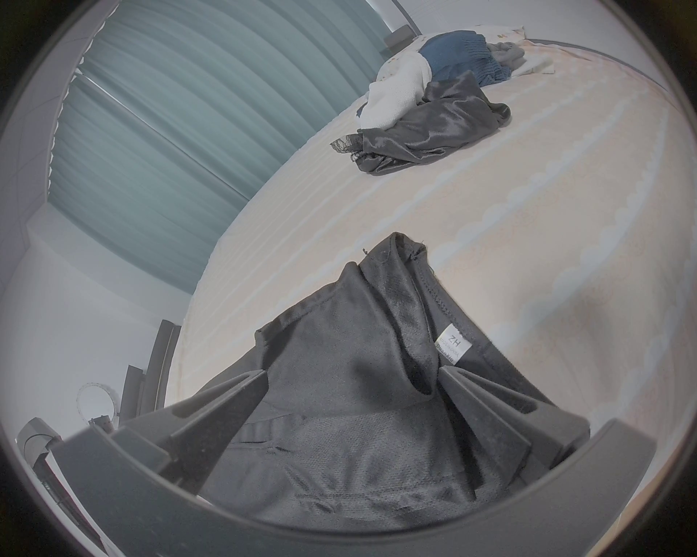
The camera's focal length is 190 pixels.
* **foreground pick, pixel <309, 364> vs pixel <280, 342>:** pixel <309, 364>
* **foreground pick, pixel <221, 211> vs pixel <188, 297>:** pixel <221, 211>
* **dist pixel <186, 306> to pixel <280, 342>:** 2665 millimetres
